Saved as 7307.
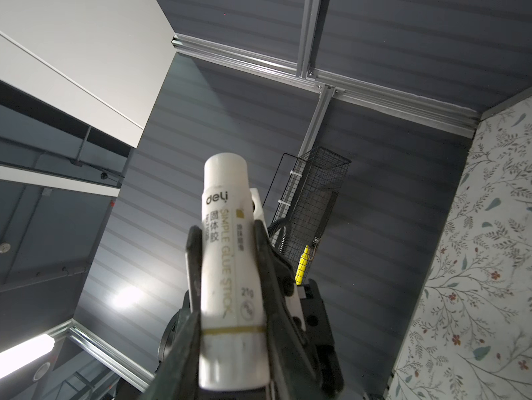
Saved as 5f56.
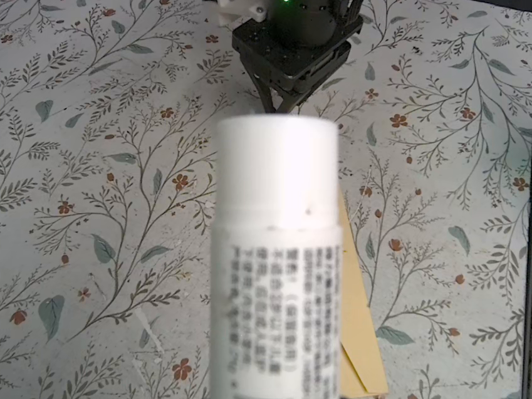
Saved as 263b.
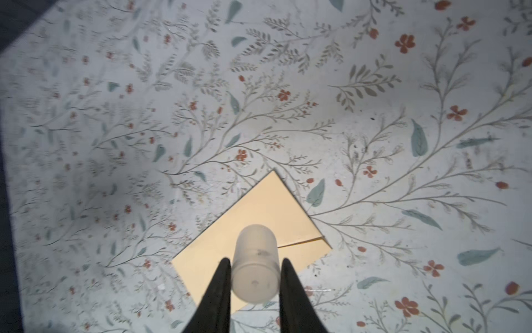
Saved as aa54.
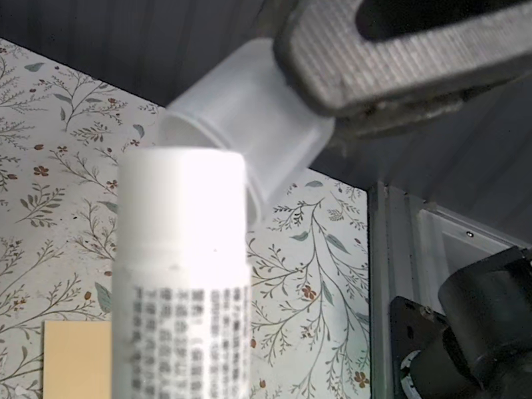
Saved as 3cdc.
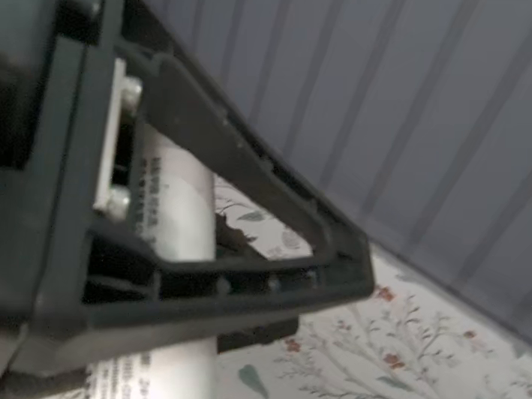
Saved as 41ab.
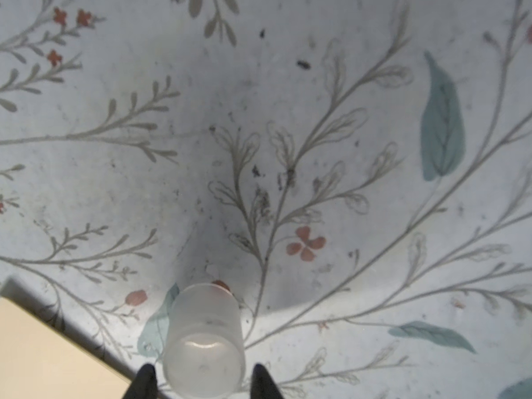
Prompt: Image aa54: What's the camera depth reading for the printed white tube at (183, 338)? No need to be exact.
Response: About 7 cm.

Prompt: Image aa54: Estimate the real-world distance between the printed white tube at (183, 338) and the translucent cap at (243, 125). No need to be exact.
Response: About 3 cm.

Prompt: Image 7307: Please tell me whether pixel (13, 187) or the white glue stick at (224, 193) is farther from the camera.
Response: Pixel (13, 187).

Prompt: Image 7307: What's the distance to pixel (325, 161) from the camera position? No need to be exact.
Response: About 69 cm.

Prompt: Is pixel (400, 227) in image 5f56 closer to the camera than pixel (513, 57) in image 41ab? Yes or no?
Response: No.

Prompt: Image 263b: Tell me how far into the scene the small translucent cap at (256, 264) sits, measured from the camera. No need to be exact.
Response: About 8 cm.

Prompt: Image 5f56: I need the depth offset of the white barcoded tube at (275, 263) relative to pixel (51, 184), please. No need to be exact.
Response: About -34 cm.

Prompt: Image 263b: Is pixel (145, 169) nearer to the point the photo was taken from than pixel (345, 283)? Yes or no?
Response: No.

